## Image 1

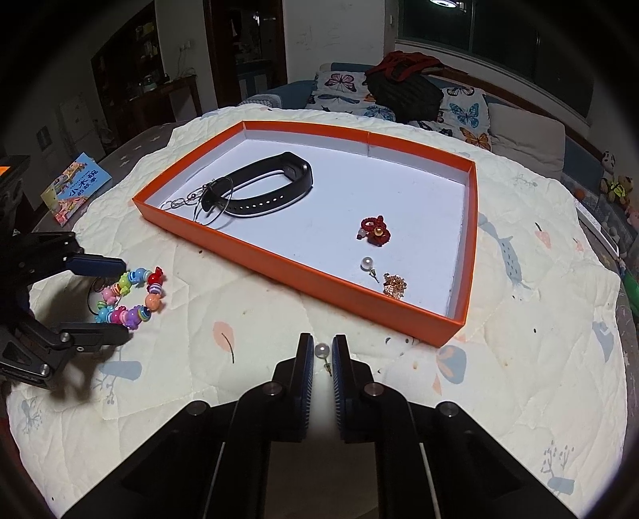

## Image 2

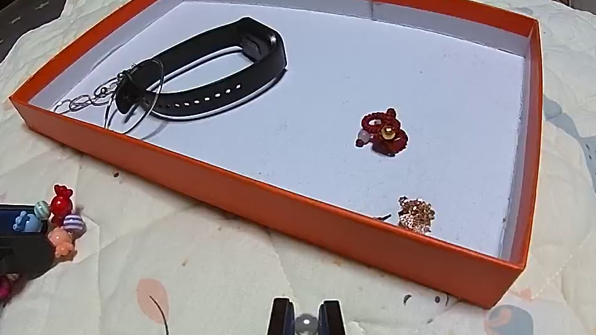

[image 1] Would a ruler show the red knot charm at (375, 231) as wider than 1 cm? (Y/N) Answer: Y
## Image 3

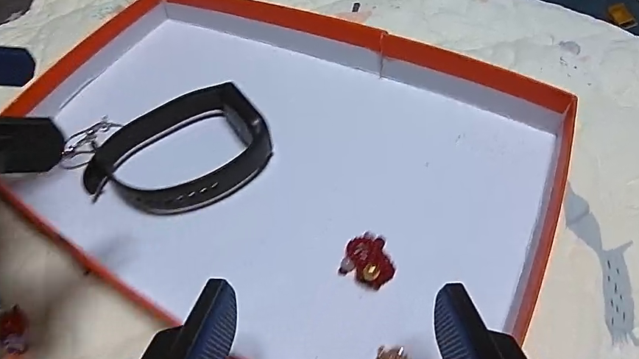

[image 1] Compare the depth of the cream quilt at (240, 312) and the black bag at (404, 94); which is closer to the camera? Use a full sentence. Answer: Of the black bag at (404, 94) and the cream quilt at (240, 312), the one nearer the lens is the cream quilt.
